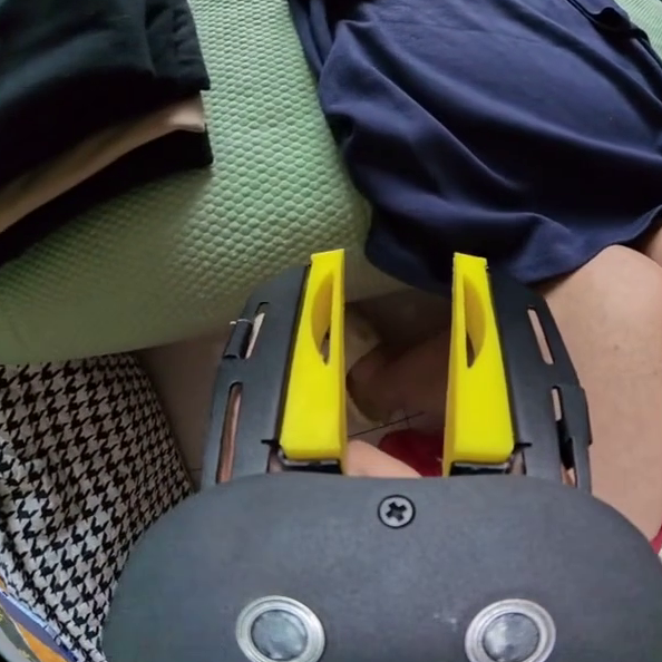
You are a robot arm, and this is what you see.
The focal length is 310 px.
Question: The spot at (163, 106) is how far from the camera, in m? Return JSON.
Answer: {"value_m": 0.174}

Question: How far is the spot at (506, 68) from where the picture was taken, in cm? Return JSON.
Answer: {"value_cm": 20.2}

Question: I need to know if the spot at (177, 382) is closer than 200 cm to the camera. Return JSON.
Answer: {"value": true}

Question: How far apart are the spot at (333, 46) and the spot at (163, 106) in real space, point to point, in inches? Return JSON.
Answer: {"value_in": 6.2}

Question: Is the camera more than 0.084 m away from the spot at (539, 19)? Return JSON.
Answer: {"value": true}

